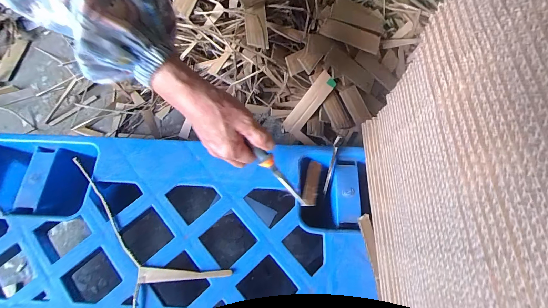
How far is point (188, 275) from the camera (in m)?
0.34
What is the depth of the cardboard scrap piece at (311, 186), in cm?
36.3
